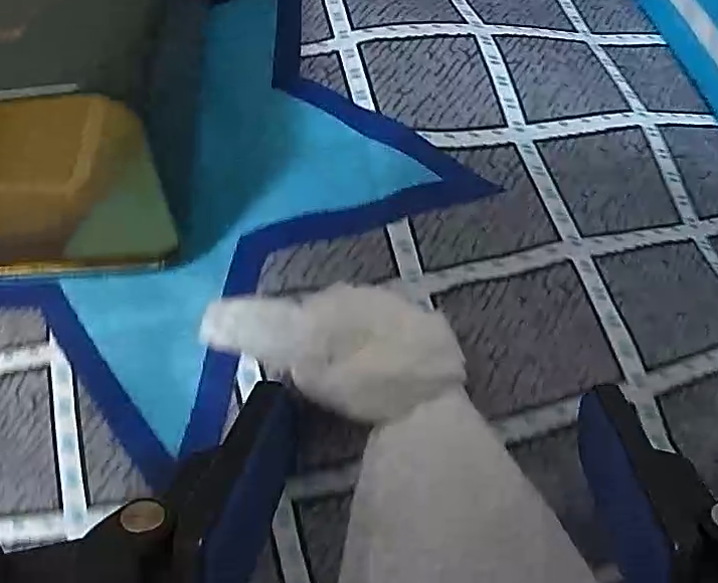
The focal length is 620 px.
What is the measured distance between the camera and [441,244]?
146mm

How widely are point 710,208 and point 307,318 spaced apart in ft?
0.408

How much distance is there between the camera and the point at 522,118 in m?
0.168

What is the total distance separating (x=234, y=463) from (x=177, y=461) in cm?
3.2

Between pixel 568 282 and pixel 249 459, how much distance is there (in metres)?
0.088

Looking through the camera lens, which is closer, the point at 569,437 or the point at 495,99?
the point at 569,437

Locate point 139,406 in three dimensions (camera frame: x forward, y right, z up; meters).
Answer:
(0.126, -0.047, -0.025)

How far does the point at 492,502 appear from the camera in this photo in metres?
0.109

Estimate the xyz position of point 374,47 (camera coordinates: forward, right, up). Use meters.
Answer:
(0.172, 0.003, 0.071)

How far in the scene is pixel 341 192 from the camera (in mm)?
151

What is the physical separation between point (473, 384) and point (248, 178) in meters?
0.074

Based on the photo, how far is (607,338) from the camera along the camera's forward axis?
13.8 cm

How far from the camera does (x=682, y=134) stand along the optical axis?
6.71 inches

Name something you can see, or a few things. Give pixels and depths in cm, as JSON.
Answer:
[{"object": "crumpled white tissue", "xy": [406, 425], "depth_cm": 11.6}, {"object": "dark tin box", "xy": [17, 32], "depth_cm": 9.0}, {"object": "grey checked bed cover", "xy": [549, 106], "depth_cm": 17.0}]

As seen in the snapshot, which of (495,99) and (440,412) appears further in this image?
(495,99)

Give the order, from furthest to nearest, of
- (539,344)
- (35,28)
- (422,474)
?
(539,344) > (422,474) > (35,28)

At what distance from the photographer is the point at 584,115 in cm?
16.9

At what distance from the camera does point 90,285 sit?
0.138 metres
